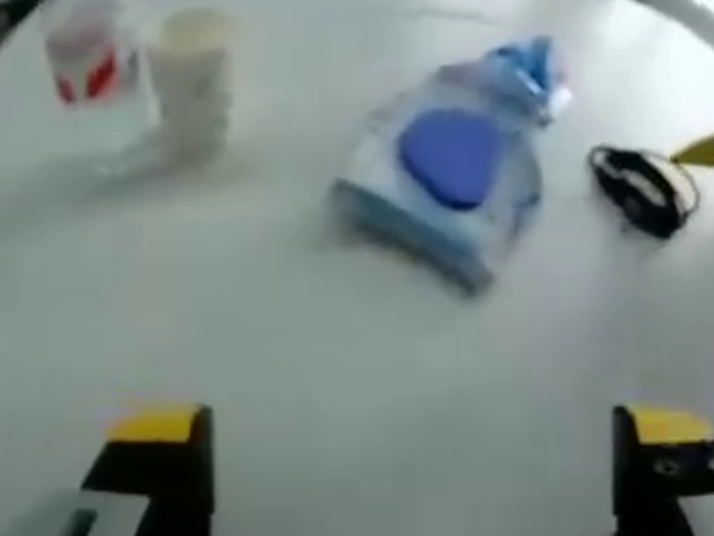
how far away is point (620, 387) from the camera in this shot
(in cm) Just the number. 19.0
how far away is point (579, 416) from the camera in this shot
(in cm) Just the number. 18.0
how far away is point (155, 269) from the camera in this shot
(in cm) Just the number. 20.1
